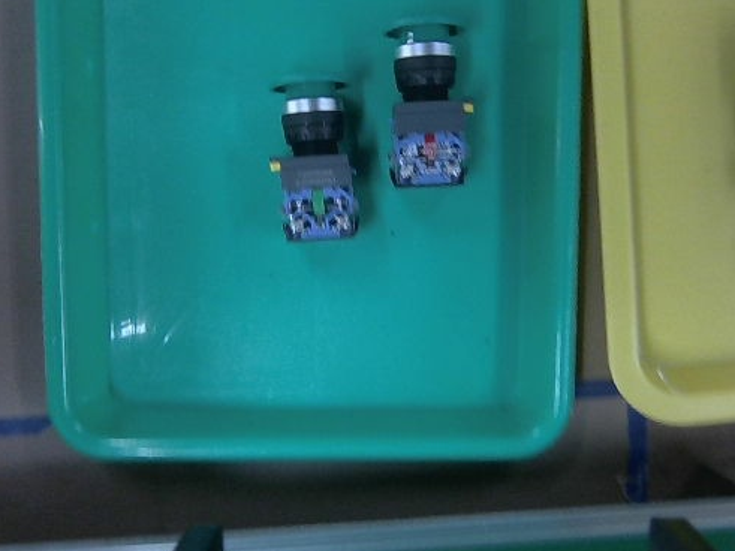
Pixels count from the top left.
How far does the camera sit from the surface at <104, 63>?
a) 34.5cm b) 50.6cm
a
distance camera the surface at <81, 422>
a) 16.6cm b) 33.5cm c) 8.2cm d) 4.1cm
b
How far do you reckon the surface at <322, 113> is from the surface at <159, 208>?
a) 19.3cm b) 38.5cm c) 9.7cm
c
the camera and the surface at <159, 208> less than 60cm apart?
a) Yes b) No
a
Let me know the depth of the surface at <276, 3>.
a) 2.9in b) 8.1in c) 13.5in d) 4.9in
c
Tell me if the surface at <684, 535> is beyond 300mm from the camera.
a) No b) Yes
a
